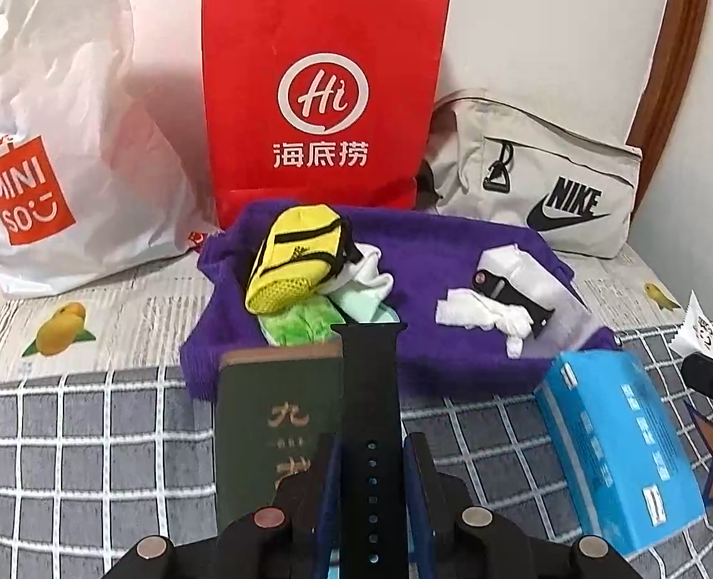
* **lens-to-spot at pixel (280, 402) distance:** 19.4 cm
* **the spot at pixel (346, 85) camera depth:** 33.4 cm
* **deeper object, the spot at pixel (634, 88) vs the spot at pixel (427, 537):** the spot at pixel (634, 88)
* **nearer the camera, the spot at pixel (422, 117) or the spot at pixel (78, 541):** the spot at pixel (78, 541)
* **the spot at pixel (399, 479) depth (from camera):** 11.1 cm
